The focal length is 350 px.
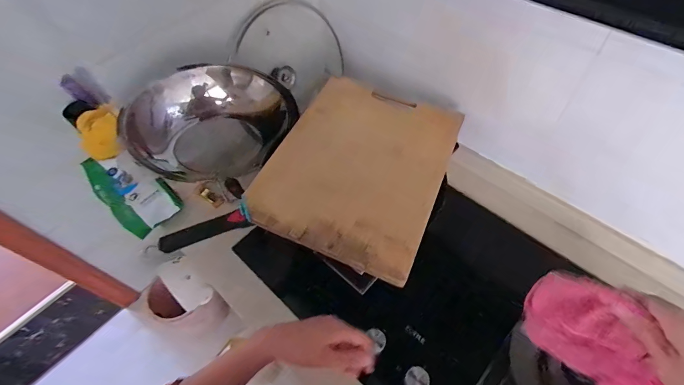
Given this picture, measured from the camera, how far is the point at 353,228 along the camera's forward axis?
563 millimetres

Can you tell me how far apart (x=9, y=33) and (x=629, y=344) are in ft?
2.848

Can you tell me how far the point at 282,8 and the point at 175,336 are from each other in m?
1.189

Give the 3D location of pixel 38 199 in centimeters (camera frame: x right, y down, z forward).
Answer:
(-100.6, 2.3, 117.6)

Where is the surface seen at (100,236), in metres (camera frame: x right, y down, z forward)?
(-0.958, 0.176, 1.407)

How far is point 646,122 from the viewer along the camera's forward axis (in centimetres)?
68.0

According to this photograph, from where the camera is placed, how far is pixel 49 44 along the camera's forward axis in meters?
0.630

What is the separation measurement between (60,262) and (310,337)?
1.397 metres

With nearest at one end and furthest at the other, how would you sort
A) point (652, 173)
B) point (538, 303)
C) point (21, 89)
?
point (538, 303), point (652, 173), point (21, 89)

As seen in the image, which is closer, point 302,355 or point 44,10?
point 302,355

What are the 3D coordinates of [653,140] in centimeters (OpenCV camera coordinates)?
(59.5, -10.0, 67.7)

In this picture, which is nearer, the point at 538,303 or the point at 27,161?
the point at 538,303

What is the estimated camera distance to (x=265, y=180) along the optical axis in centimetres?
60.8

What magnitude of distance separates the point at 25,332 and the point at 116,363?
0.468 metres

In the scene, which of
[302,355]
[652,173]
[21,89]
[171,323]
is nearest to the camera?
[302,355]

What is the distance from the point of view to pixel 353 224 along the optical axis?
569 millimetres

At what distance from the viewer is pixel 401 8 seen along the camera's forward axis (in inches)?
33.93

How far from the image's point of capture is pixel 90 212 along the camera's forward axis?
1322 millimetres

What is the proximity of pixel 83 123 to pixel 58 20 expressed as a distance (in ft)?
1.034

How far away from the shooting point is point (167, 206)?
2.578 feet

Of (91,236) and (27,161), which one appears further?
(91,236)

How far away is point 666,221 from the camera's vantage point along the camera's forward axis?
0.674m

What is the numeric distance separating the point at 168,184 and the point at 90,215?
76.2 cm
